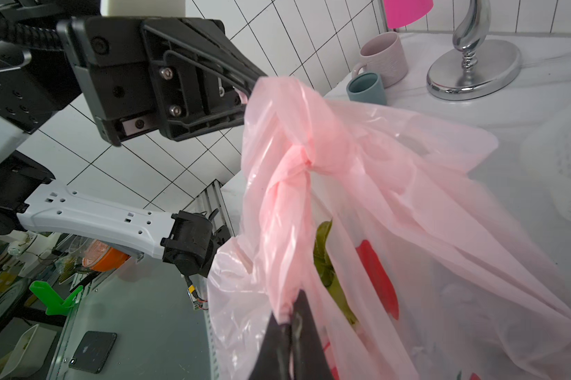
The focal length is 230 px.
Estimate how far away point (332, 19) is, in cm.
66.8
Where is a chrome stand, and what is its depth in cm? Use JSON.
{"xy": [464, 76], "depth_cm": 44.6}
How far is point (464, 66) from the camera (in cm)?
45.1
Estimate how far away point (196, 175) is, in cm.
69.0
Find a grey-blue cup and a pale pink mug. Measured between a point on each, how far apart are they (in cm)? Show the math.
Grey-blue cup: at (365, 87), depth ≈ 53.8 cm
Pale pink mug: at (381, 53), depth ≈ 52.1 cm
Gap across the image ≈ 7.3 cm
Depth gap = 53.8 - 52.1 = 1.7 cm
Distance = sqrt(gap across the image^2 + depth gap^2) = sqrt(7.3^2 + 1.7^2) = 7.5 cm
